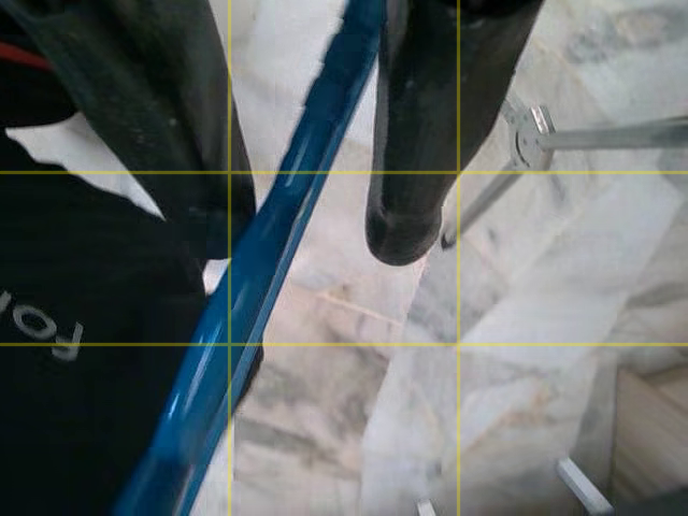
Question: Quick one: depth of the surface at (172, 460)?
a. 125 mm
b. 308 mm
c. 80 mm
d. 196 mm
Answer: c

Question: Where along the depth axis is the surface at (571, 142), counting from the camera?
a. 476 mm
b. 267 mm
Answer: a

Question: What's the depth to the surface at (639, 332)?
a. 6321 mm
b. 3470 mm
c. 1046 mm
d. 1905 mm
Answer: c

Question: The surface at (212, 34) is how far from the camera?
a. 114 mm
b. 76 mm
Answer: b

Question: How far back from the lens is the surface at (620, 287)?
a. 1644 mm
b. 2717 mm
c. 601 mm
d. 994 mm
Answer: d

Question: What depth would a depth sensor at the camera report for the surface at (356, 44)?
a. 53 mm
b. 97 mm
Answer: b

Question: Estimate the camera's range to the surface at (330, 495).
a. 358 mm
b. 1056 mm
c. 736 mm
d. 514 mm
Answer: b

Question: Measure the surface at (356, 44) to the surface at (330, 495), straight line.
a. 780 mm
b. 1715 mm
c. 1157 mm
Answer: c

